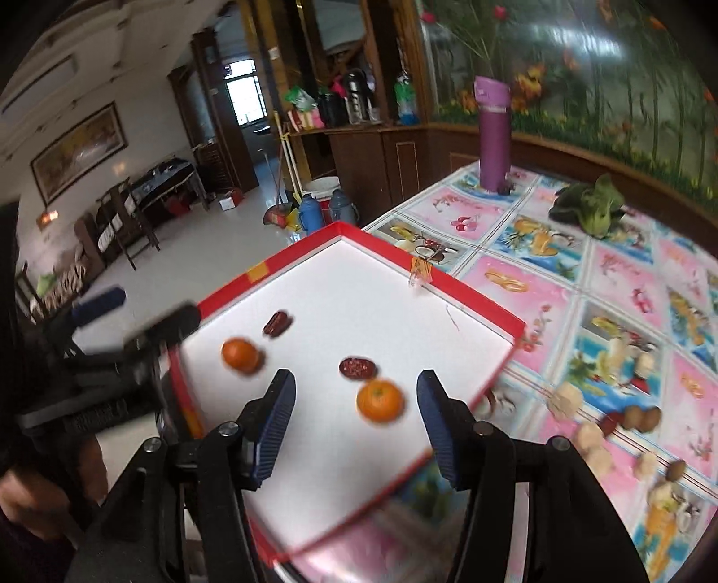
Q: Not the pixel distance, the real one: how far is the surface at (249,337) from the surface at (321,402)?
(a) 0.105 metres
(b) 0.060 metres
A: a
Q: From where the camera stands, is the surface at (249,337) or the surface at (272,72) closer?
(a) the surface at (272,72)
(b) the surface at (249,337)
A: b
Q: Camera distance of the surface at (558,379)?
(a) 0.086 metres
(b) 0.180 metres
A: b
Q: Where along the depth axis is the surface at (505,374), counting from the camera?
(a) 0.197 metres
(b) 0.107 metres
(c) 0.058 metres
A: a
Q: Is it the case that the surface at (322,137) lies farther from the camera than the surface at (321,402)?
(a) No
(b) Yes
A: b
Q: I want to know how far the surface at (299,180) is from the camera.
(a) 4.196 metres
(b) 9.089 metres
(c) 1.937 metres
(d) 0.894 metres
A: c
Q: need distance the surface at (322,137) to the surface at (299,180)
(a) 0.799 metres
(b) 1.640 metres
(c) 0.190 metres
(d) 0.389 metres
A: d
